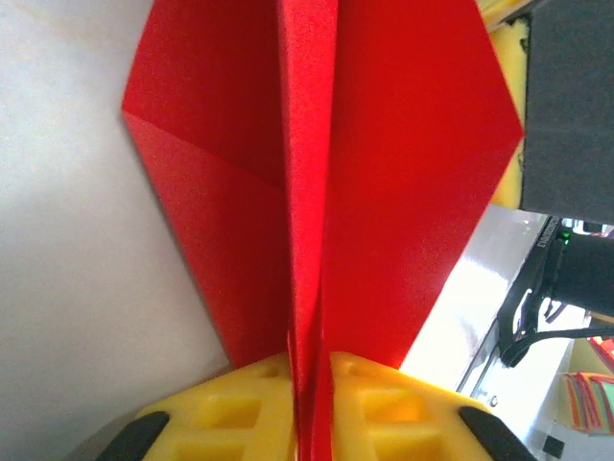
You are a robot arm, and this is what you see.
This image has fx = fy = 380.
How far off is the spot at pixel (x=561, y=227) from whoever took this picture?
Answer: 32.3 centimeters.
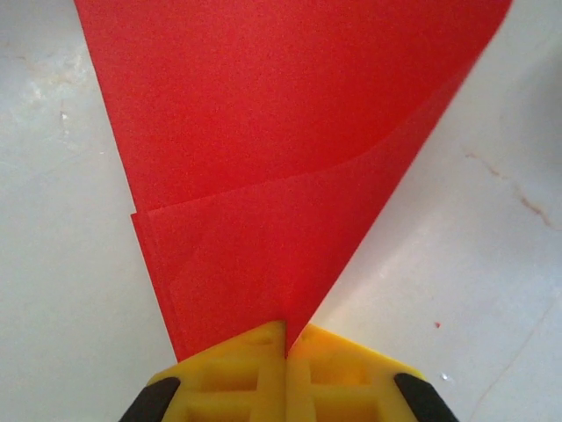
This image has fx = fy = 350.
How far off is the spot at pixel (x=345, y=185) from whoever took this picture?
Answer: 9.8 centimeters.
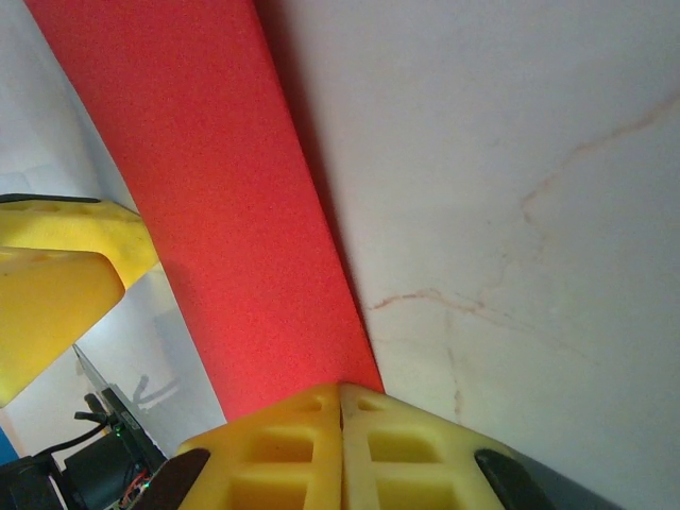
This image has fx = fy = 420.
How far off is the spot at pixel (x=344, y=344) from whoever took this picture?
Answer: 8.4 centimeters.
